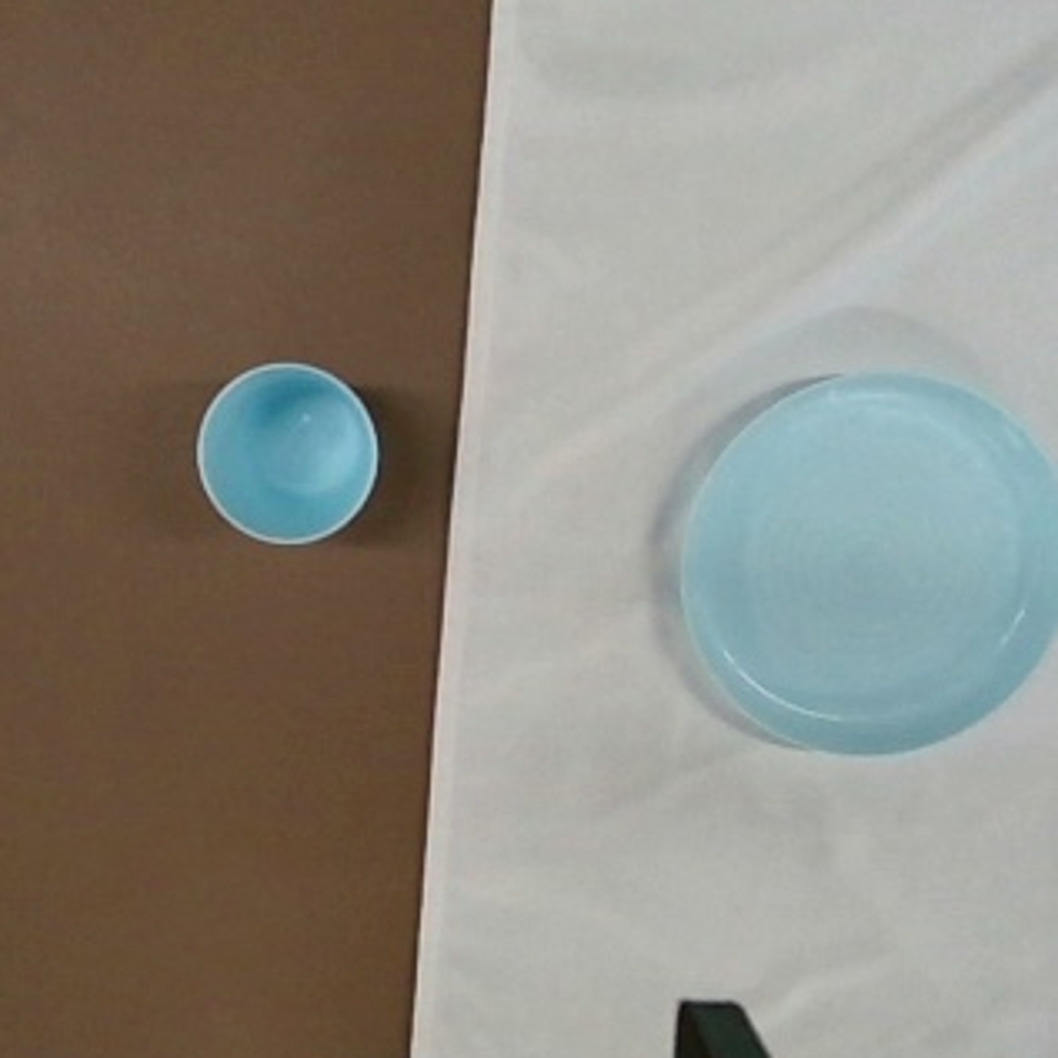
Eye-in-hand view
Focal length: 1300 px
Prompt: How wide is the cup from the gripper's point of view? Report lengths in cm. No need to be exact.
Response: 8 cm

